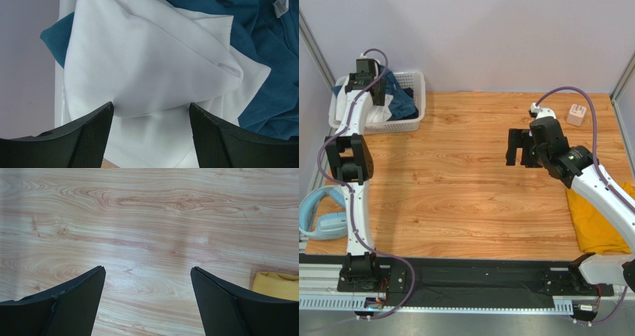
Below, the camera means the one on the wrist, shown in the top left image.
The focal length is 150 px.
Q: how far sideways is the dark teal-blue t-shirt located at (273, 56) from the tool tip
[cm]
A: 12.3 cm right
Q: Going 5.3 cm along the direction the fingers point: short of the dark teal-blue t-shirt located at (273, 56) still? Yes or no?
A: no
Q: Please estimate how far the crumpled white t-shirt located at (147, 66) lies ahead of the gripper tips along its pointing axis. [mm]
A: 19 mm
